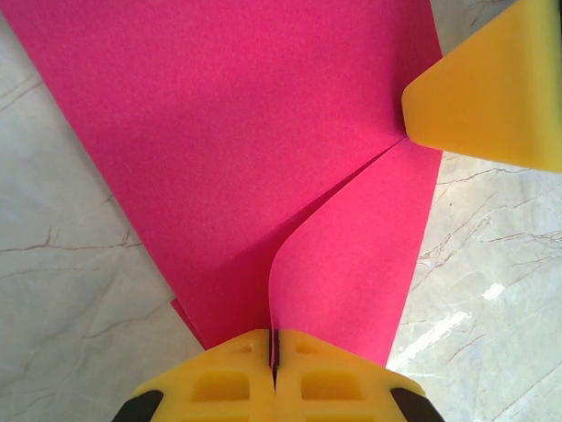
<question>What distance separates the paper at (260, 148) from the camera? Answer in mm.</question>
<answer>85 millimeters</answer>
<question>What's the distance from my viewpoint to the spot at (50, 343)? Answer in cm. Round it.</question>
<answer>7 centimeters</answer>
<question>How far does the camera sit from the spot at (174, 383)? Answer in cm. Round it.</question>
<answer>6 centimeters</answer>
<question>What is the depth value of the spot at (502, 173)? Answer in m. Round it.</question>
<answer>0.12 meters</answer>
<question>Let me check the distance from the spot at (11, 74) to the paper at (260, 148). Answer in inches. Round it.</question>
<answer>2 inches</answer>
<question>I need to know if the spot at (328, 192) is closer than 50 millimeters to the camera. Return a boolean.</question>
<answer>False</answer>
